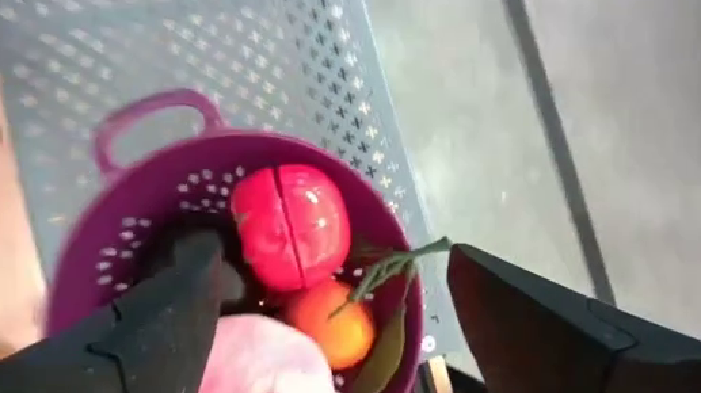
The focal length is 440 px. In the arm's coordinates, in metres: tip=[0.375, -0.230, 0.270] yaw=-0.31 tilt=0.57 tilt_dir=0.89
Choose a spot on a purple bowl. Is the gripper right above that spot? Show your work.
Purple bowl: at (117, 245)
Where the gripper would land: (291, 268)
Offset right in the image ≈ -0.069 m
Offset up in the image ≈ 0.009 m
Image right, in the arm's axes = (cos(yaw), sin(yaw)) = (cos(-0.31), sin(-0.31)) = (0.952, -0.305)
Image up, in the arm's axes = (-sin(yaw), cos(yaw)) = (0.305, 0.952)
Move = offset right · image right + offset up · image up = -0.069 · (0.952, -0.305) + 0.009 · (0.305, 0.952) = (-0.063, 0.030) m
New position = tip + move = (0.375, -0.230) + (-0.063, 0.030) = (0.312, -0.200) m
Distance to move = √((-0.063)² + 0.030²) = 0.070 m
Lined up (within 0.02 m)? 0.070 ≥ 0.02, so no
